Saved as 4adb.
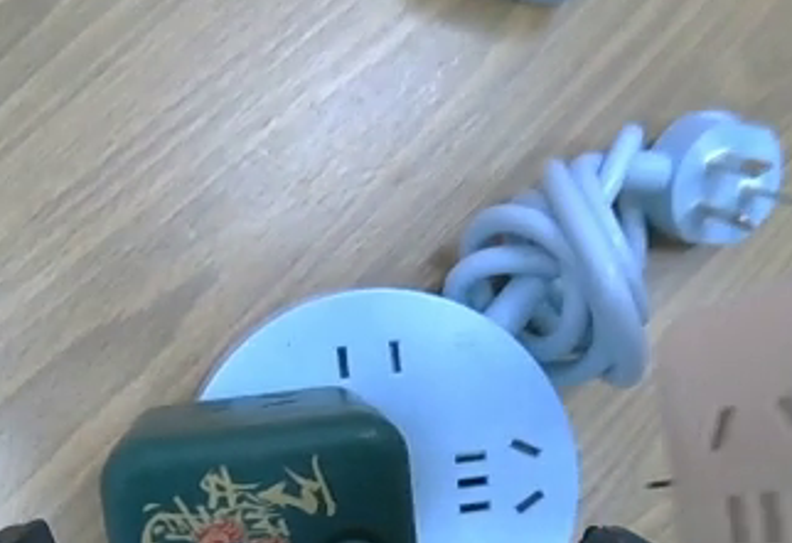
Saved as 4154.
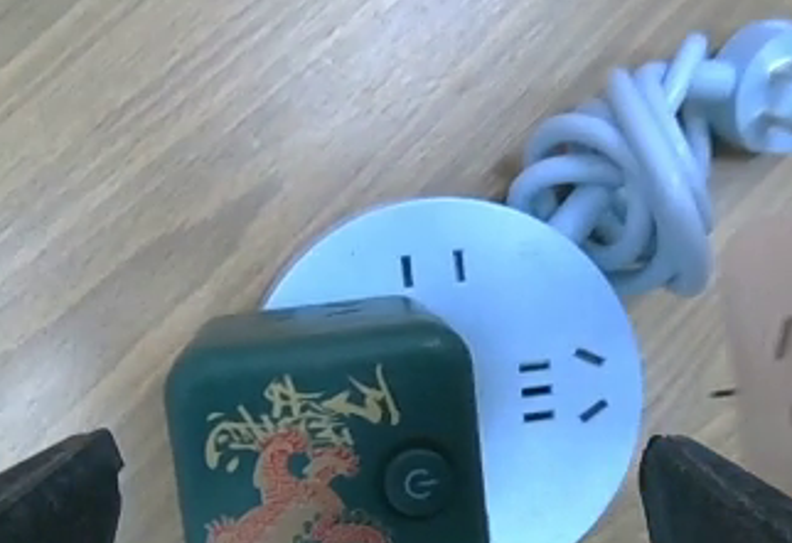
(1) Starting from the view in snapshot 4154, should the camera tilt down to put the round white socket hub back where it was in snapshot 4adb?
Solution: no
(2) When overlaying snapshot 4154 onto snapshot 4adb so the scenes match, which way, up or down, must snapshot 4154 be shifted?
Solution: down
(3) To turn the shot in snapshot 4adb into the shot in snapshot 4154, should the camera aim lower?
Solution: yes
